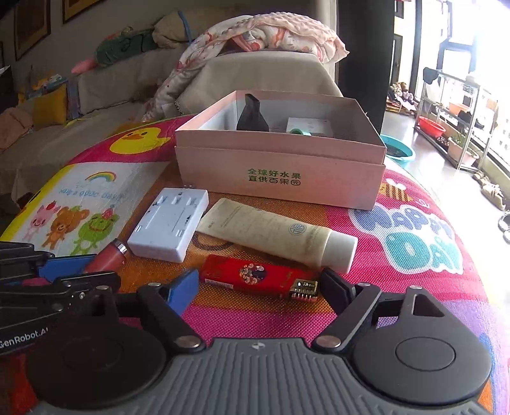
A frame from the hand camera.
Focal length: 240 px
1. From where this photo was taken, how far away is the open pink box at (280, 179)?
around 0.215 m
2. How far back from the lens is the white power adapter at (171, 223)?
around 0.183 m
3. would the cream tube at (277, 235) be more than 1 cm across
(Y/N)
Y
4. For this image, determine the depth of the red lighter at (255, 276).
around 0.154 m
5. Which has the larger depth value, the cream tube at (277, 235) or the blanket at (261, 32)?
the blanket
